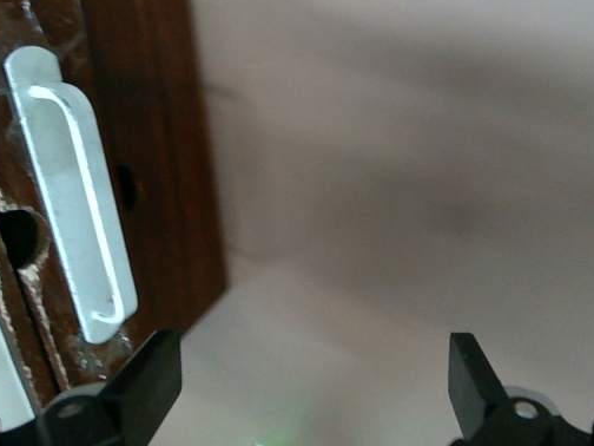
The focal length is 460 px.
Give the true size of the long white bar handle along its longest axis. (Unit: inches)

It's about 8.2 inches long.

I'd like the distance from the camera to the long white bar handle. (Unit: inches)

12.0 inches, roughly.

